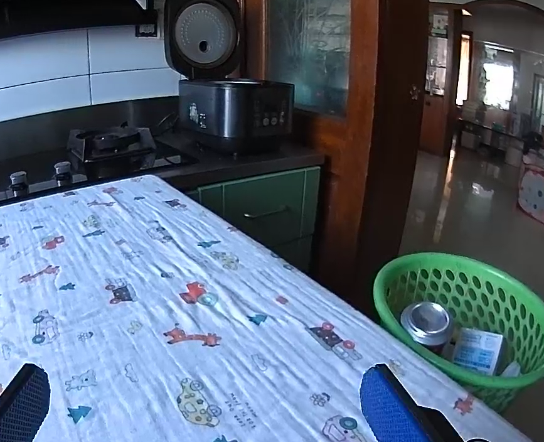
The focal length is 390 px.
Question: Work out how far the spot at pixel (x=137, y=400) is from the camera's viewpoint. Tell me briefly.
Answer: The camera sees the spot at pixel (x=137, y=400) at a depth of 25.5 cm.

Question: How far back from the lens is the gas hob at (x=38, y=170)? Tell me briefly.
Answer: In camera coordinates, the gas hob at (x=38, y=170) has a depth of 85.8 cm.

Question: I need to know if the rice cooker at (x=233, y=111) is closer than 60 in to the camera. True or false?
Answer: true

